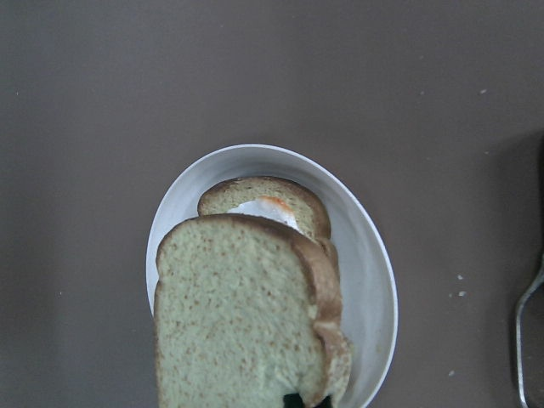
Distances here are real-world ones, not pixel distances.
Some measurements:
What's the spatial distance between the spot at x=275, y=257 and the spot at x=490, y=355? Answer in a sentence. The distance of the spot at x=275, y=257 from the spot at x=490, y=355 is about 14.8 centimetres.
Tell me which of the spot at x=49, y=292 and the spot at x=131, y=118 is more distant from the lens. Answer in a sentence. Comparing the spot at x=131, y=118 and the spot at x=49, y=292, the more distant object is the spot at x=49, y=292.
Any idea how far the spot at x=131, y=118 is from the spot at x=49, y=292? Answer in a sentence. Measured in 3D, the distance from the spot at x=131, y=118 to the spot at x=49, y=292 is 23.8 centimetres.
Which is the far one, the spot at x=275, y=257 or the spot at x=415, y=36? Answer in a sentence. Of the spot at x=275, y=257 and the spot at x=415, y=36, the one farther from the camera is the spot at x=415, y=36.
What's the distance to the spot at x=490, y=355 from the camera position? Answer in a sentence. In camera coordinates, the spot at x=490, y=355 has a depth of 22.3 centimetres.
